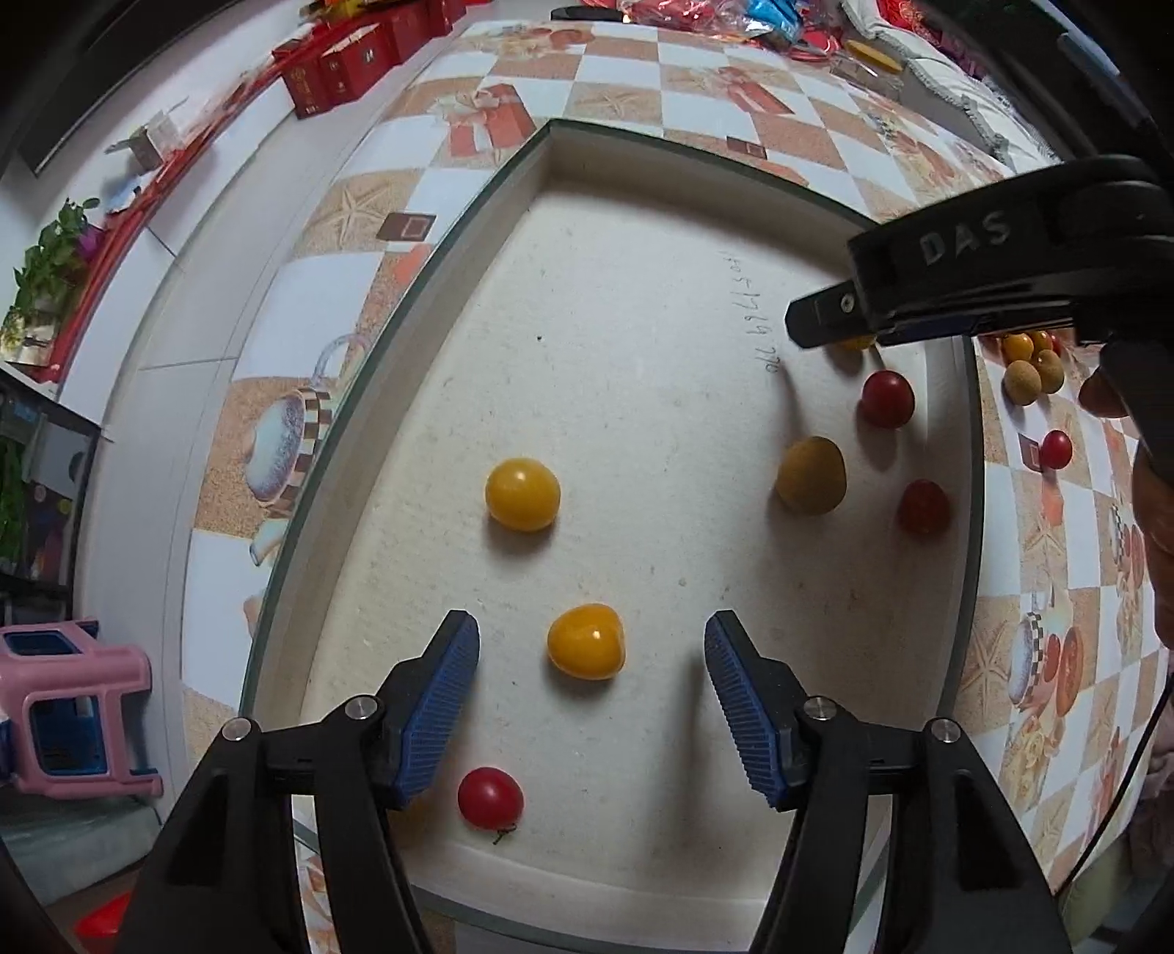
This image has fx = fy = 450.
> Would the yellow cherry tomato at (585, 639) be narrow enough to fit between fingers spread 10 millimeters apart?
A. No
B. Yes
A. No
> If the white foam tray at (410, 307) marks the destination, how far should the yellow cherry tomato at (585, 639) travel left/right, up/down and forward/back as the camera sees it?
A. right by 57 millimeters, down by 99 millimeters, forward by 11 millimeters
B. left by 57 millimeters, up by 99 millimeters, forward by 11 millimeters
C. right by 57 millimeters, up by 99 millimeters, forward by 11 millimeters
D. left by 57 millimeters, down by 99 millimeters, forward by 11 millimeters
B. left by 57 millimeters, up by 99 millimeters, forward by 11 millimeters
